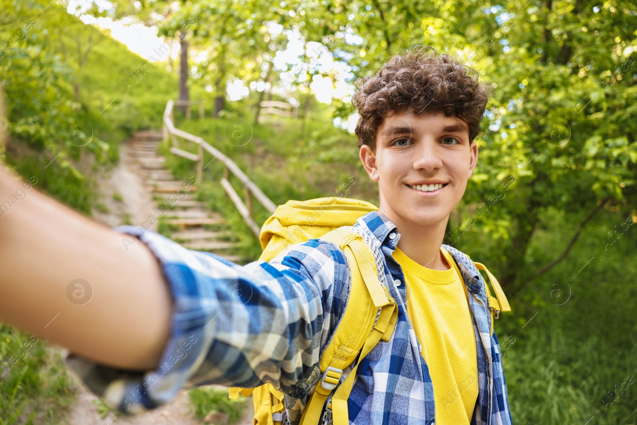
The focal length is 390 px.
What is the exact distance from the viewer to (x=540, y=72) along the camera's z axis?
10.4 feet

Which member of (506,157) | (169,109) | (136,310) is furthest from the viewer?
(169,109)

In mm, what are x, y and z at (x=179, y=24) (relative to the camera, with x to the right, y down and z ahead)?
(-1300, -1752, 3600)

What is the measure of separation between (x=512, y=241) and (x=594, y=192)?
3.88ft

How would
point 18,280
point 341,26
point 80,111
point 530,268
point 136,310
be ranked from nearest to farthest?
point 18,280
point 136,310
point 341,26
point 530,268
point 80,111

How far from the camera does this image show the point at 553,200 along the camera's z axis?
3965 millimetres

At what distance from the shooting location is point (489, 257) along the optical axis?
4.70m

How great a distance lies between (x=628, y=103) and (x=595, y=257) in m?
3.64

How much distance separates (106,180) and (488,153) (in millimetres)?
7191

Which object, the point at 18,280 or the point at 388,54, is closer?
the point at 18,280

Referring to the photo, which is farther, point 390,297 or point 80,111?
point 80,111

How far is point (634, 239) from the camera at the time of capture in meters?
6.07

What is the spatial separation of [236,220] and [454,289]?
5.48 metres

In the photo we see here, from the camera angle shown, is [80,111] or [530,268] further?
[80,111]

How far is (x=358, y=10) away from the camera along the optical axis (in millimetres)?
3125

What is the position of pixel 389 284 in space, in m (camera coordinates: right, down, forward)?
(0.20, 0.20, 1.09)

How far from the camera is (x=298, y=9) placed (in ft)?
9.75

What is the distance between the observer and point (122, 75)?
558 inches

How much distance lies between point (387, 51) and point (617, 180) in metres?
1.95

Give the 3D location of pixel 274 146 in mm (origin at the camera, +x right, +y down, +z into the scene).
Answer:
(-1191, -1773, 10336)

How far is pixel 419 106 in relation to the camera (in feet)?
4.00

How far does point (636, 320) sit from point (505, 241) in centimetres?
181

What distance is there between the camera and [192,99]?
14.2 metres
